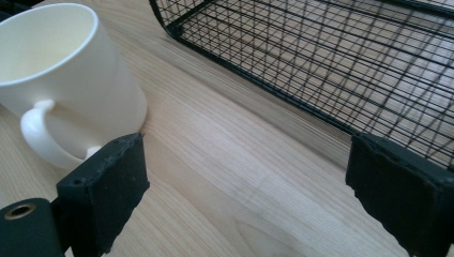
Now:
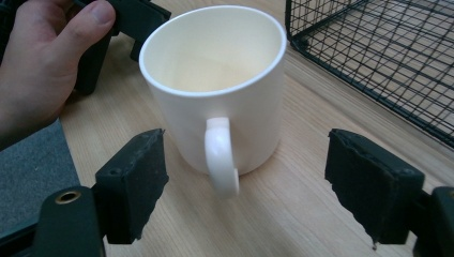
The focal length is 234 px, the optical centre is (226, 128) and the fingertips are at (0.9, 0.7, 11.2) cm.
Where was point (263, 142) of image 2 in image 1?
[118, 119]
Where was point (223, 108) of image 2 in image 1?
[45, 92]
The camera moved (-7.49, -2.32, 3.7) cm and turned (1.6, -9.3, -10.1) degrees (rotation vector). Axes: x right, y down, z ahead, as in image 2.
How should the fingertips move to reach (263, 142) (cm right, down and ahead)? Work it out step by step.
Match in image 1: (118, 119)
Lens distortion: small
Without the rotation = (118, 119) rotated by (-1.6, 9.3, 10.1) degrees = (164, 111)
Parallax in x = 164 - 263 = -99 px
Pixels from centre = 164 - 226 = -62 px
Depth = (focal length · move right - pixels from centre · move ahead) / parallax = (234 · (-7.49) - (-62) · 3.7) / (-99) = (-1752.66 - (-229.4)) / (-99) = -1523.26 / (-99) = 15.4 cm
Right of the camera = (x - centre x) · depth / focal length = (263 - 226) · 15.4 / 234 = 2.4 cm
Down from the camera = (y - centre y) · depth / focal length = (142 - 128) · 15.4 / 234 = 0.9 cm
From the fingertips = (right, down, depth) - fingertips = (2.4, 0.9, 15.4) - (0.9, 0.7, 11.2) = (1.5, 0.2, 4.2) cm
Would closing now pinch that exact spot? no
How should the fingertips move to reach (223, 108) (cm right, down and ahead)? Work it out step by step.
Match in image 1: (45, 92)
Lens distortion: small
Without the rotation = (45, 92) rotated by (-1.6, 9.3, 10.1) degrees = (107, 77)
Parallax in x = 107 - 223 = -116 px
Pixels from centre = 107 - 226 = -119 px
Depth = (focal length · move right - pixels from centre · move ahead) / parallax = (234 · (-7.49) - (-119) · 3.7) / (-116) = (-1752.66 - (-440.3)) / (-116) = -1312.36 / (-116) = 11.3 cm
Right of the camera = (x - centre x) · depth / focal length = (223 - 226) · 11.3 / 234 = -0.1 cm
Down from the camera = (y - centre y) · depth / focal length = (108 - 128) · 11.3 / 234 = -1.0 cm
From the fingertips = (right, down, depth) - fingertips = (-0.1, -1.0, 11.3) - (0.9, 0.7, 11.2) = (-1.0, -1.7, 0.1) cm
Would closing now pinch that exact spot? maybe
